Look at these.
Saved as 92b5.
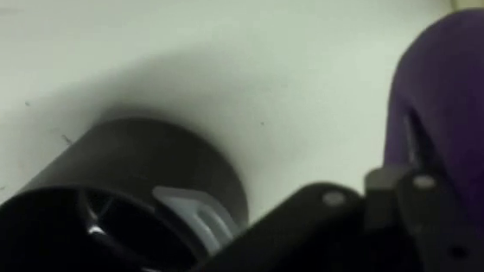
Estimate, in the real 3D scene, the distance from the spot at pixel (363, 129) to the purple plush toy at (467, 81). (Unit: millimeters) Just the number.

199

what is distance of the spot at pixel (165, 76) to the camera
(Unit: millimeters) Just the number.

351

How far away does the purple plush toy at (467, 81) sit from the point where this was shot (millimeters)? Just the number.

145

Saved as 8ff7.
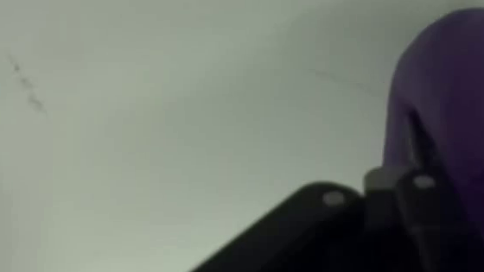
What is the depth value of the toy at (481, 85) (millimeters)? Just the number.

146

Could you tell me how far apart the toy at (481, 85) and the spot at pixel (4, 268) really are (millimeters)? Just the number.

220

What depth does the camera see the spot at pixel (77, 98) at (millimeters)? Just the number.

257

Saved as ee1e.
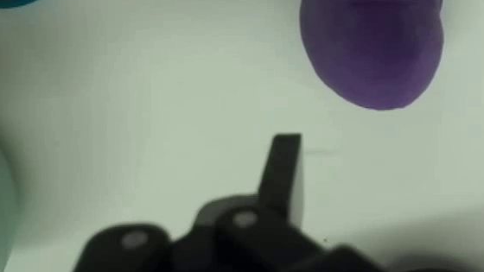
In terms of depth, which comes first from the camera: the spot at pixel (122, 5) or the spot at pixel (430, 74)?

spot at pixel (430, 74)

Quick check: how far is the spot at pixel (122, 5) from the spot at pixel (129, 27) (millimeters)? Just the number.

12

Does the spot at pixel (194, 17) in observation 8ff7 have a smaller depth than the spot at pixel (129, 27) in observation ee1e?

Yes.

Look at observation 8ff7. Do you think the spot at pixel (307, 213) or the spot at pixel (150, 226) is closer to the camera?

spot at pixel (307, 213)

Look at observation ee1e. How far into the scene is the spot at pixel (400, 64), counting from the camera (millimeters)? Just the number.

237

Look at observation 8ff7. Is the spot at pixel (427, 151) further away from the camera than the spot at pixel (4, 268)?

No.

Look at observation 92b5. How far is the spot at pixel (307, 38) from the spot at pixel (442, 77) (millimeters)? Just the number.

180

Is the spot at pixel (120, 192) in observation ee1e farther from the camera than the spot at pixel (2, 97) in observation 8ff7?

Yes.

